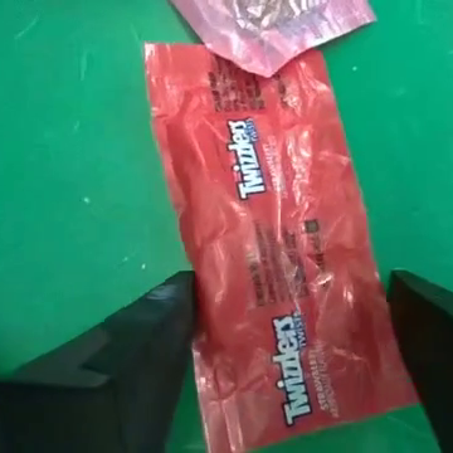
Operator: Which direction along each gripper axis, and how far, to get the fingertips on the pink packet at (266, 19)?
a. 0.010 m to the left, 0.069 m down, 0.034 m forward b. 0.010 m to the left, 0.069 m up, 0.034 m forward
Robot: b
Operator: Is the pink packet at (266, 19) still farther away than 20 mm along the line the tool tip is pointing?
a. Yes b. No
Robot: a
